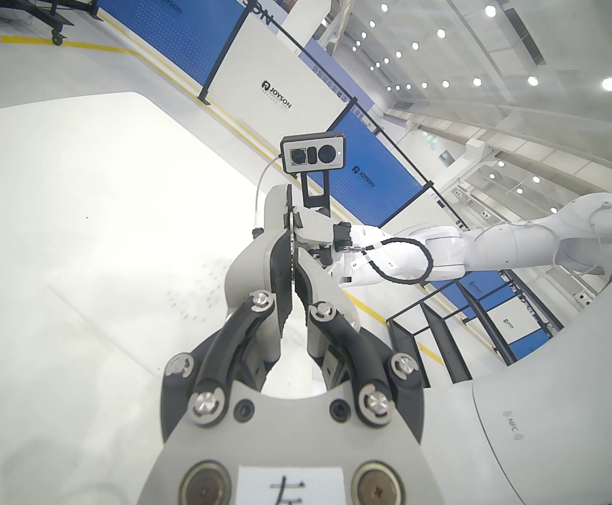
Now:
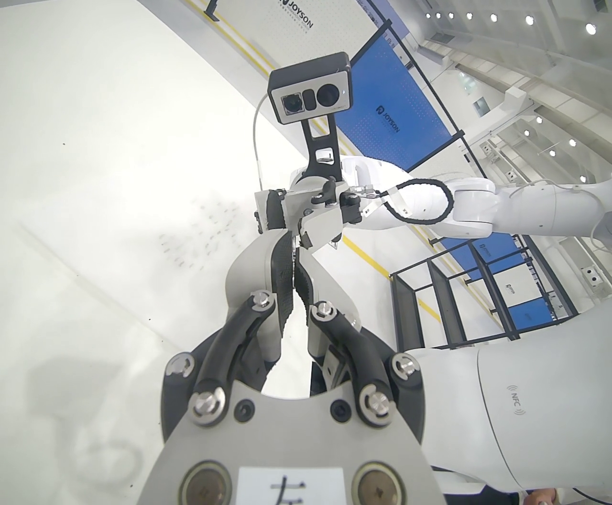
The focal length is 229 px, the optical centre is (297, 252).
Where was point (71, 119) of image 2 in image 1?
[94, 196]
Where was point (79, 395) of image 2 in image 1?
[93, 443]
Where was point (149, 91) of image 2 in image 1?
[158, 171]
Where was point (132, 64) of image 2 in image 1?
[144, 150]
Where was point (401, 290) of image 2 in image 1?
[399, 335]
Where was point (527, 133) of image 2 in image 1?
[492, 176]
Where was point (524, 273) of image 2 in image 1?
[518, 306]
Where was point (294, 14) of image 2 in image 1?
[274, 97]
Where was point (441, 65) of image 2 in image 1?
[405, 127]
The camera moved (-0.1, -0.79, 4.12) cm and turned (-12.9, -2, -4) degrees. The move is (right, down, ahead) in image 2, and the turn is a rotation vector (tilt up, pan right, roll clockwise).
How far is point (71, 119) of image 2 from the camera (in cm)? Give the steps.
Match in image 1: (94, 196)
Lens distortion: too large to triangulate
Depth by eye ≈ 23.7 cm
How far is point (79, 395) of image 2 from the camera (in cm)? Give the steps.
Match in image 1: (93, 443)
Lens distortion: too large to triangulate
Depth by eye ≈ 16.2 cm
